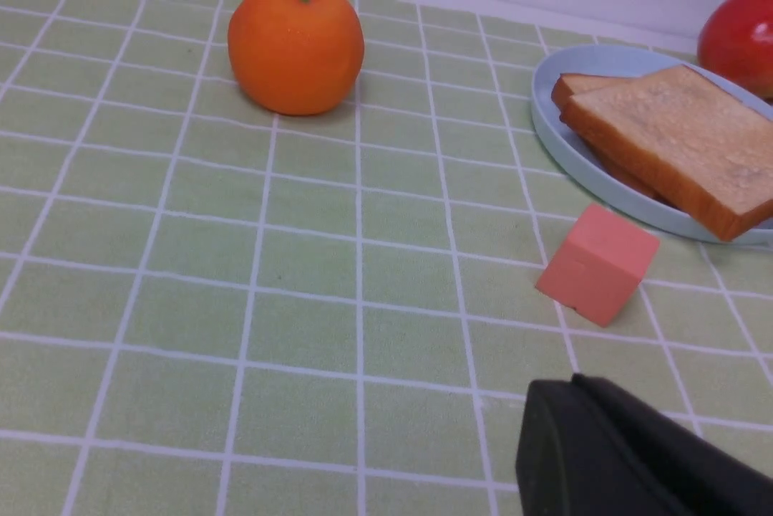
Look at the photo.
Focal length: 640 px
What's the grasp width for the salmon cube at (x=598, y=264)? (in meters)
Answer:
0.036 meters
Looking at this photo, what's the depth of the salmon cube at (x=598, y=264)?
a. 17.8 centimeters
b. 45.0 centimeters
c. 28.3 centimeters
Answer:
c
